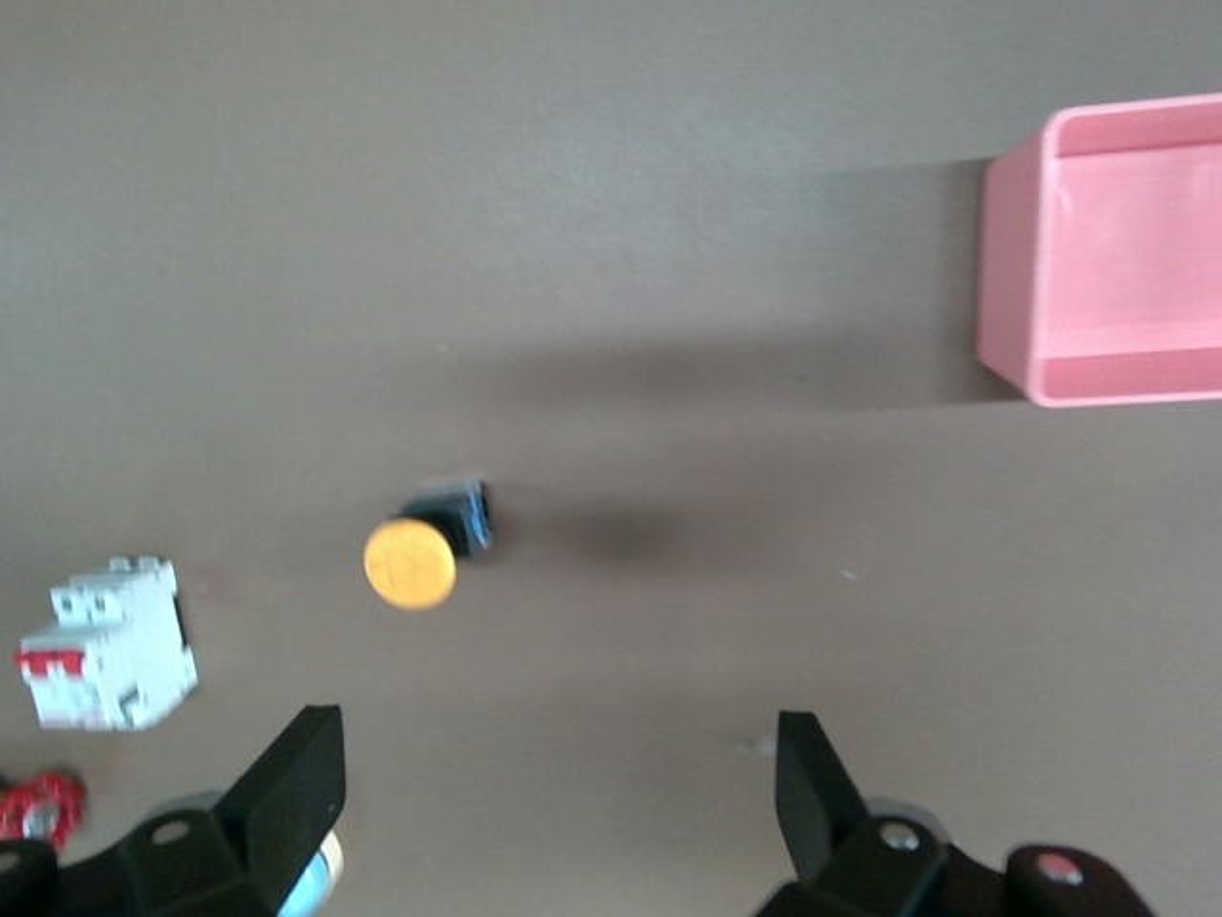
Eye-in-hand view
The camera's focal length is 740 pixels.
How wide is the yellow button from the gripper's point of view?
38 mm
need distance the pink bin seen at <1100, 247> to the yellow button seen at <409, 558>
340 mm
